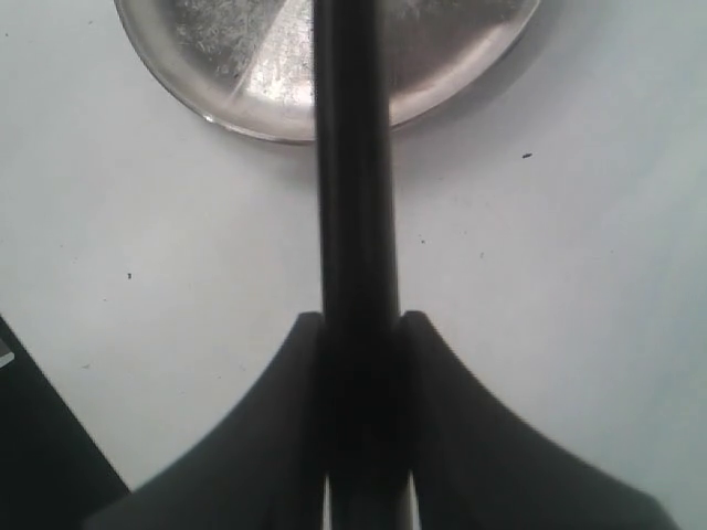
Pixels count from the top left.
The knife near (354,167) vs the point at (499,464): is the first one nearer the camera? Answer in JSON.
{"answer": false}
How far does the point at (555,177) lie from the point of view of this shot? Answer in inches. Answer in JSON.
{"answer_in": 11.2}
distance from camera to the point at (140,215)? Answer in inches. Answer in JSON.
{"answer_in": 12.8}
How far is the point at (217,96) from where the picture was taken? Answer in inches. Answer in JSON.
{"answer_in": 12.0}
Is the gap between the camera and the point at (112,481) smaller than 20 in? Answer in JSON.
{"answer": true}
distance from camera to the point at (466,341)? Answer in inches. Answer in JSON.
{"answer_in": 10.9}
What is the distance between the camera and the point at (549,43)? Answer in inches. Answer in JSON.
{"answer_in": 11.6}
